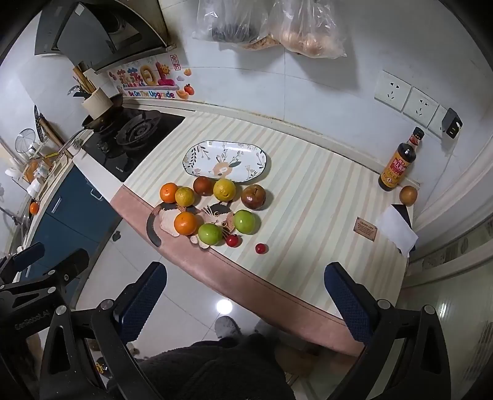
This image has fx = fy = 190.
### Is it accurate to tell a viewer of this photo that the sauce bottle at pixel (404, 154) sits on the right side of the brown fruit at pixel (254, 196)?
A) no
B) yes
B

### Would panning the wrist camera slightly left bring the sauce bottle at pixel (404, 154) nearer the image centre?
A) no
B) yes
A

